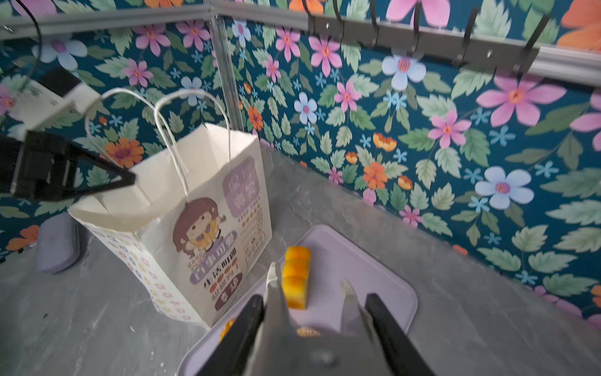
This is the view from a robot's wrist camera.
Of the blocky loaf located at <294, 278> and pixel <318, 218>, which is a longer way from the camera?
pixel <318, 218>
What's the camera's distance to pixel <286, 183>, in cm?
70.1 cm
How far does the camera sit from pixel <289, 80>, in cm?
63.9 cm
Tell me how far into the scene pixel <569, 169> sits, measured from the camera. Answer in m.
0.344 m
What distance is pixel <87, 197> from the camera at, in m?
0.287 m
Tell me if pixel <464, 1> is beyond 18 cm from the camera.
yes
